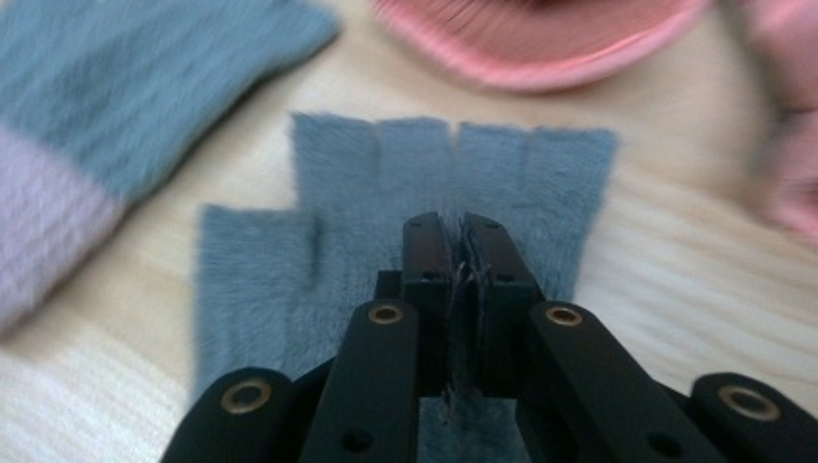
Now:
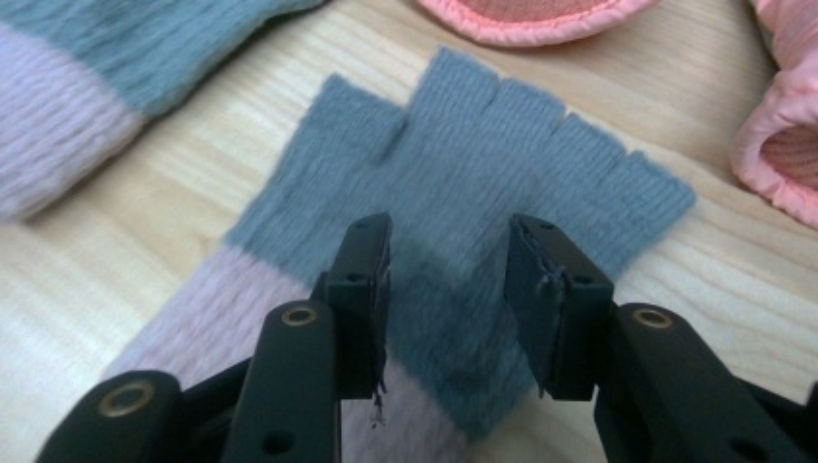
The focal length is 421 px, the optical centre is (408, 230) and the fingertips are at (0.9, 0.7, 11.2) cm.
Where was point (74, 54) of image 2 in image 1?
[40, 136]
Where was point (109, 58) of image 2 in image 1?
[81, 136]
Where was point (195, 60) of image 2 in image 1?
[182, 129]
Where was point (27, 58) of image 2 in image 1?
out of view
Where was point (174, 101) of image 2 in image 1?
[160, 177]
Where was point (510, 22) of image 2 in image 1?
[520, 64]
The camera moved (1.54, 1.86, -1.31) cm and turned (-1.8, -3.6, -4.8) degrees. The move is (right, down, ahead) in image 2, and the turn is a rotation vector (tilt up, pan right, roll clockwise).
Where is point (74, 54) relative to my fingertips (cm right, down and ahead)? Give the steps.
Match in image 1: (40, 136)
Lens distortion: small
Corrected for the turn = (40, 136) rotated by (1.8, 3.6, 4.8) degrees = (91, 99)
Disparity in y = 99 − 54 = 45 px
Pixels from centre = 99 − 230 = -131 px
Depth = (focal length × move down − pixels from centre × move ahead) / disparity = (421 × 1.86 − (-131) × (-1.31)) / 45 = (783.06 − 171.61) / 45 = 611.45 / 45 = 13.6 cm
Right of the camera ≈ -10.9 cm
Down from the camera ≈ -5.8 cm
From the fingertips = (right, down, depth) − fingertips = (-10.9, -5.8, 13.6) − (0.9, 0.7, 11.2) = (-11.8, -6.5, 2.4) cm
Between the fingers? no
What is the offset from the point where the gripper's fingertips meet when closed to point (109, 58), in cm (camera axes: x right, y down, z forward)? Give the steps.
Match in image 1: (81, 136)
Lens distortion: small
Corrected for the turn = (81, 136) rotated by (1.8, 3.6, 4.8) degrees = (128, 101)
Disparity in y = 101 − 58 = 43 px
Pixels from centre = 101 − 230 = -129 px
Depth = (focal length × move down − pixels from centre × move ahead) / disparity = (421 × 1.86 − (-129) × (-1.31)) / 43 = (783.06 − 168.99) / 43 = 614.07 / 43 = 14.3 cm
Right of the camera ≈ -10.3 cm
Down from the camera ≈ -5.9 cm
From the fingertips = (right, down, depth) − fingertips = (-10.3, -5.9, 14.3) − (0.9, 0.7, 11.2) = (-11.2, -6.6, 3.1) cm
Between the fingers? no
